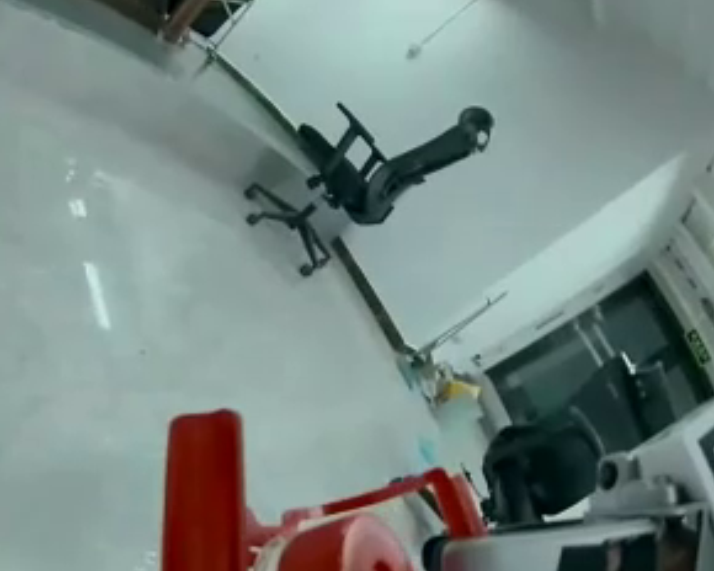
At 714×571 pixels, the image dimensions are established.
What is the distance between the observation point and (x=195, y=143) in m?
1.925

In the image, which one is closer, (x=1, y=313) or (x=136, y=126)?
(x=1, y=313)

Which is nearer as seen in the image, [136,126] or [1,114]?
[1,114]

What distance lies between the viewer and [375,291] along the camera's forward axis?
2.858 meters

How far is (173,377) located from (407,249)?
2261mm

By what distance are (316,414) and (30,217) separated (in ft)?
3.408

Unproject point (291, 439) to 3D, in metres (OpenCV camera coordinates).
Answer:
(-0.165, 0.426, 0.988)

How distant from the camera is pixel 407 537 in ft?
4.144

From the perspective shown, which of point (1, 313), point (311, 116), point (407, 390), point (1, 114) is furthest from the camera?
point (311, 116)

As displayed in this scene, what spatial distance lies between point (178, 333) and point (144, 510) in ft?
1.648

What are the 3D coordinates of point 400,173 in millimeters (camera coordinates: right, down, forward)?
(216, -535, 1962)

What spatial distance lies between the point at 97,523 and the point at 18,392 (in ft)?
0.880

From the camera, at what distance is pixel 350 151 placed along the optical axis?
3343 millimetres

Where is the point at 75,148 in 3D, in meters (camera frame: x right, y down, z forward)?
(-0.919, -0.572, 1.117)

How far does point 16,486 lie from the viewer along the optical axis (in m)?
0.317

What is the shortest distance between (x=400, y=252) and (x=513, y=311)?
1041 mm

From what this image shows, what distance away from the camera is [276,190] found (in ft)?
8.038

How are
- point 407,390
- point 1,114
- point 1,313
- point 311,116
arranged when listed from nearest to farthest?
point 1,313
point 1,114
point 407,390
point 311,116

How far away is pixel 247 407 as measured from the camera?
919mm

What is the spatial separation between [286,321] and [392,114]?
2.397 metres

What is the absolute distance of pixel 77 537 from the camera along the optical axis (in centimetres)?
34.3

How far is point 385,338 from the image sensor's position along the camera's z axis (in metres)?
2.685

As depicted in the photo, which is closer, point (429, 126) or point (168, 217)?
point (168, 217)
